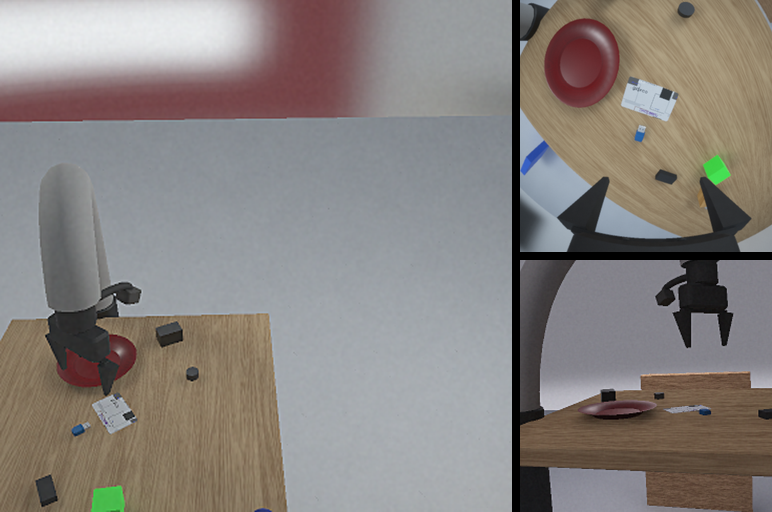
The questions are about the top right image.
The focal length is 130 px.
Query: How far off is pixel (625,81) from the cube seen at (716,170)? In centimetres, please. Number only.
Result: 24.0
Query: So how far away from us is pixel (615,61) in this picture? In centimetres, please. Number only.
Result: 18.4
Query: Now determine: the block seen at (665,177) or the USB stick seen at (640,133), which is farther from the camera?
Result: block
Query: Distance from camera to the plate seen at (582,62) minus distance to the cap seen at (685,9): what is it? In centimetres, please. Number only.
Result: 5.6
Query: The cube seen at (716,170) closer than pixel (549,52)?
Result: no
